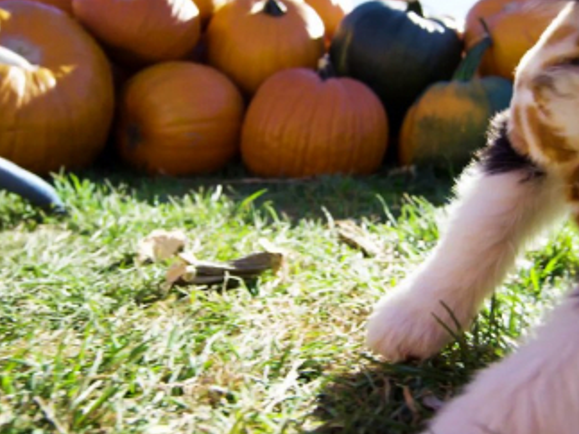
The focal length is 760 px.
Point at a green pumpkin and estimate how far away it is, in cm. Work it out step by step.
Position in the image: (395, 51)
Edge pixels: (330, 43), (461, 56)
Size in pixels = sqrt((461 - 330)^2 + (56 - 43)^2) = 132 px
True size ≈ 24.1 cm
Depth = focal length * true size / size in pixels = 760 * 24.1 / 132 = 138.8 cm
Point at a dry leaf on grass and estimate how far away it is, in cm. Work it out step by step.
Position in the image: (223, 271)
Edge pixels: (167, 275), (282, 262)
Size in pixels = sqrt((282 - 167)^2 + (275 - 262)^2) = 116 px
True size ≈ 9.9 cm
Depth = focal length * true size / size in pixels = 760 * 9.9 / 116 = 64.9 cm
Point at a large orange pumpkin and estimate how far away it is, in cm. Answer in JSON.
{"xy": [11, 94], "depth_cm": 107.6}
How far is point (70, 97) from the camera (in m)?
1.14
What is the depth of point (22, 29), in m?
1.18
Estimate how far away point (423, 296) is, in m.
0.54
